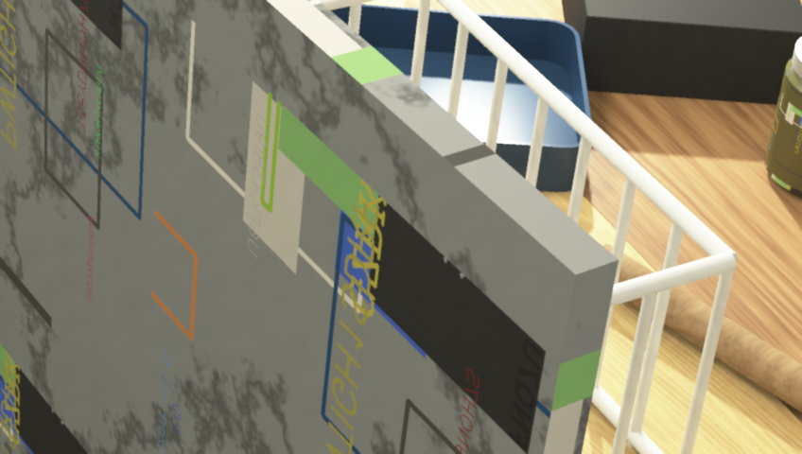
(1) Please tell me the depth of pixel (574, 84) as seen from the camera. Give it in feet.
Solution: 5.5 feet
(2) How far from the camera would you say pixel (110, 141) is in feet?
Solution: 3.7 feet
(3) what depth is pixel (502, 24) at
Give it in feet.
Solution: 5.6 feet
